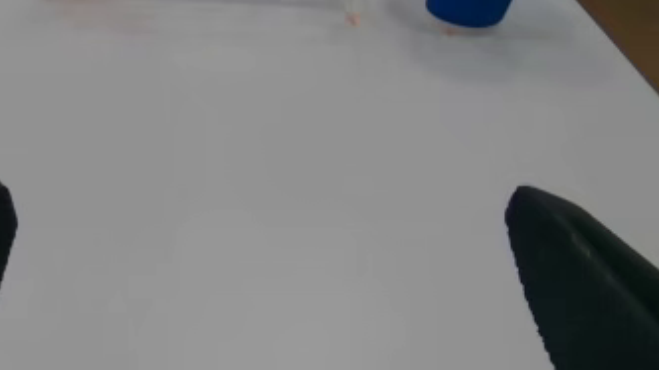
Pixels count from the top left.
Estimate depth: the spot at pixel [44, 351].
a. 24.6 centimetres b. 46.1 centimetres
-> a
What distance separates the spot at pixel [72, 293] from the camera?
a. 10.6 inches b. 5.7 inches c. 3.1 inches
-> a
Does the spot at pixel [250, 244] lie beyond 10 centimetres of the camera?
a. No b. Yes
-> b
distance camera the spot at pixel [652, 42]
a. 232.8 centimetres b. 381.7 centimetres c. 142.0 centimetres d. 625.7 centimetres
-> a
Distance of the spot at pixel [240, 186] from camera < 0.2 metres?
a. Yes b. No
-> b
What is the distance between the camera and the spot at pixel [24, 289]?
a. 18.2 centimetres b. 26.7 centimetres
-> b
